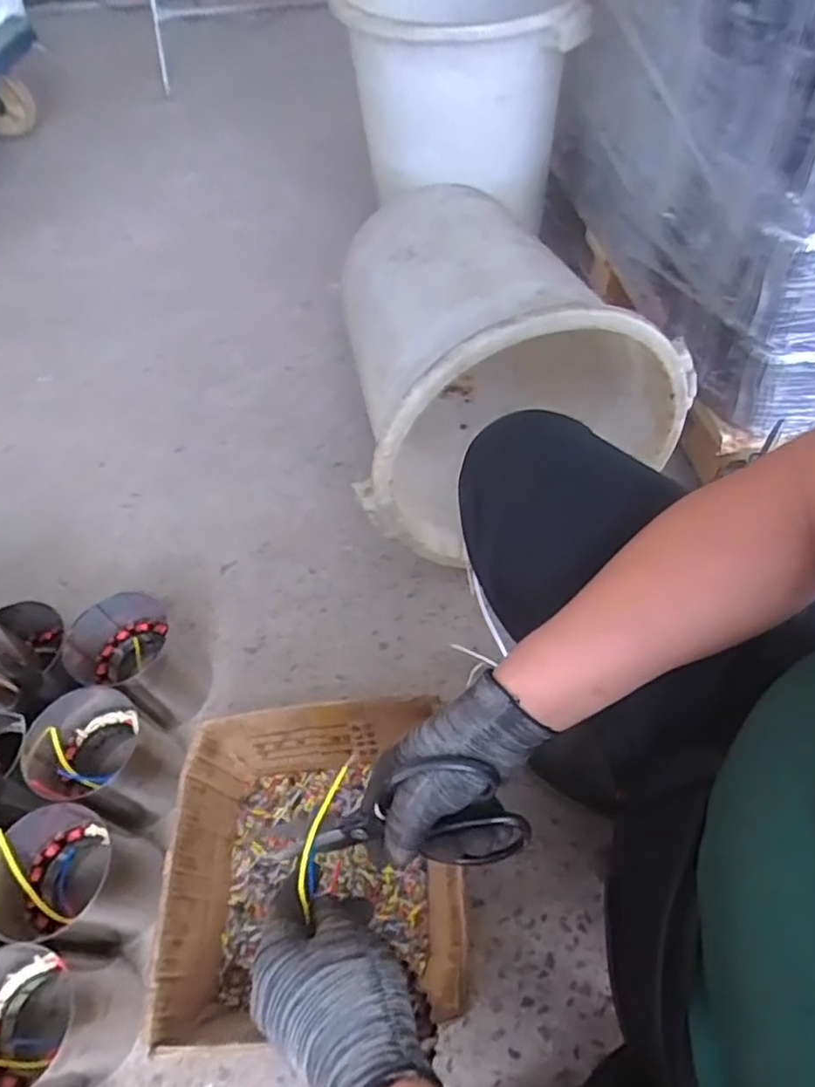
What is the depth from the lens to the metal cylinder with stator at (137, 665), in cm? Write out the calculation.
Edges: (67, 626), (209, 695)
Physical size across the line of sight ≈ 20.3 cm
Size in pixels = √((209 - 67)² + (695 - 626)²) = 158 px
Focal length ≈ 660 px
Depth = focal length · physical size / size in pixels = 660 · 20.3 / 158 = 84.8 cm
